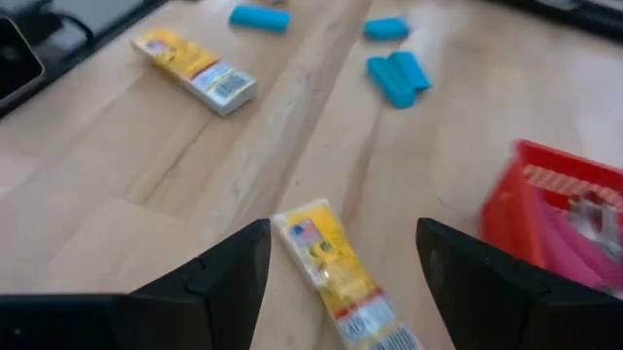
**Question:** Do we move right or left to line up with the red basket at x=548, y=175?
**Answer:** right

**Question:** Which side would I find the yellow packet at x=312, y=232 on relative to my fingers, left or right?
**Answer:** left

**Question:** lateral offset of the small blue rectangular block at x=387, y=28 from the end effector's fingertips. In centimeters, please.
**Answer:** 6.8 cm to the right

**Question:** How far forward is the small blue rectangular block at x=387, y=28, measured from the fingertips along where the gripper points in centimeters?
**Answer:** 26.7 cm

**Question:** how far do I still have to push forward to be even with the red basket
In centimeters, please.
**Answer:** 8.2 cm

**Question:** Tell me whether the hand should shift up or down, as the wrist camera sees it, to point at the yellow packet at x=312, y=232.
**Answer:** down

